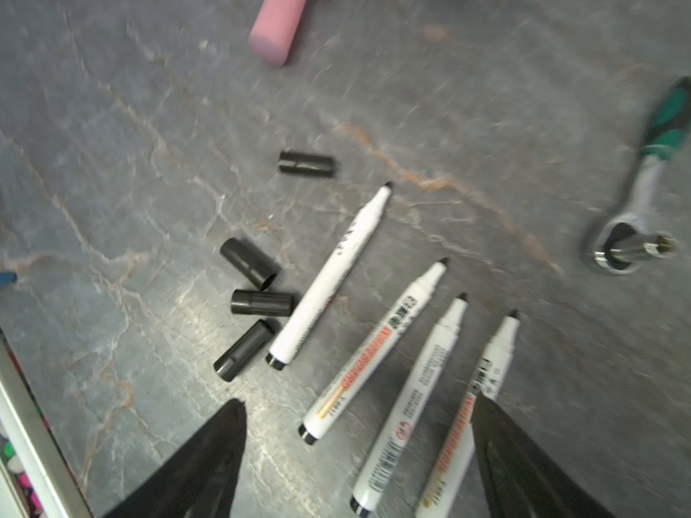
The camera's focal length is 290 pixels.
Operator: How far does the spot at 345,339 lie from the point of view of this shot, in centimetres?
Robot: About 17.9 cm.
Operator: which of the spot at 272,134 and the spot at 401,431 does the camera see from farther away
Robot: The spot at 272,134.
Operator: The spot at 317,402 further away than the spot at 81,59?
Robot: Nope.
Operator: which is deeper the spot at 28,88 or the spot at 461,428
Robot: The spot at 28,88.
